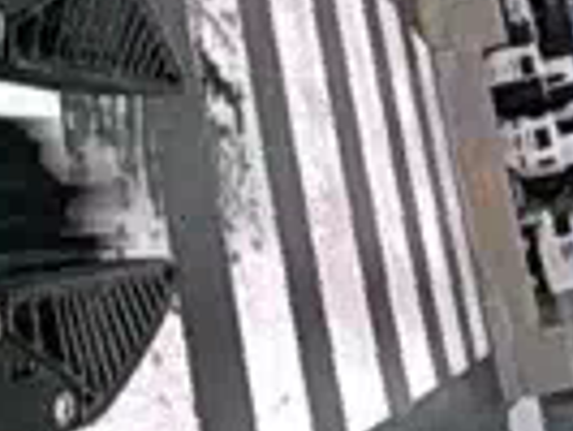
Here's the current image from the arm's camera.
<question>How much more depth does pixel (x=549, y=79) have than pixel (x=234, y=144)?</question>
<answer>6.6 m</answer>
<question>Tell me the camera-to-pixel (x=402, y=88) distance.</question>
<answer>5.3 m</answer>
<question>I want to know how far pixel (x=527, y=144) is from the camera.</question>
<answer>8.8 m</answer>
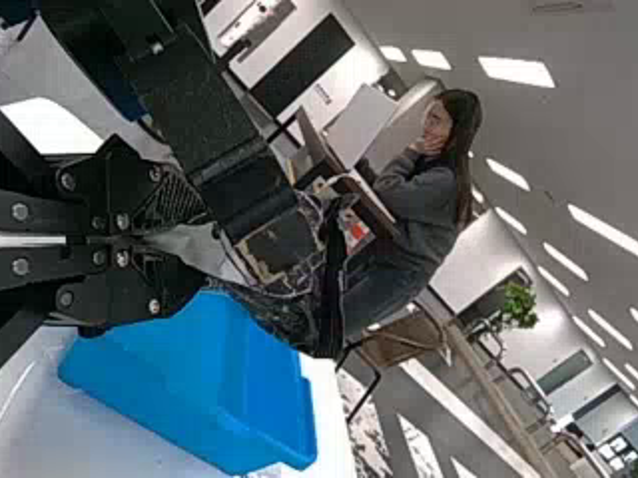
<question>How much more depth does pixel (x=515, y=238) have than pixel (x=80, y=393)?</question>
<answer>7.0 m</answer>
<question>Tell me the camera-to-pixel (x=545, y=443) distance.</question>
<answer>6.5 m</answer>
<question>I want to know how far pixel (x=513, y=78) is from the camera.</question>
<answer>4.2 m</answer>
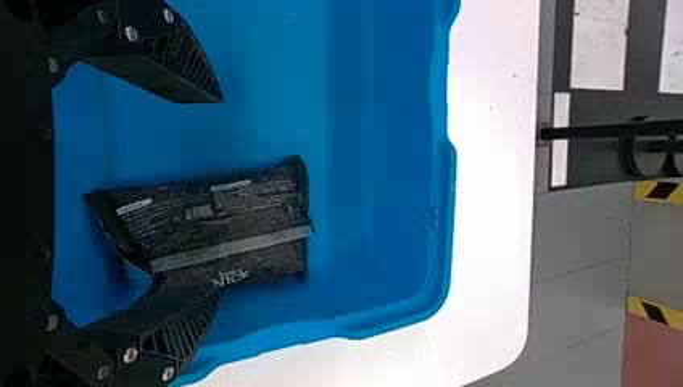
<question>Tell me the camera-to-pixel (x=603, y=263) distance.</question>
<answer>1.7 m</answer>
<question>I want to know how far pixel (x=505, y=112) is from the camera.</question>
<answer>0.3 m</answer>
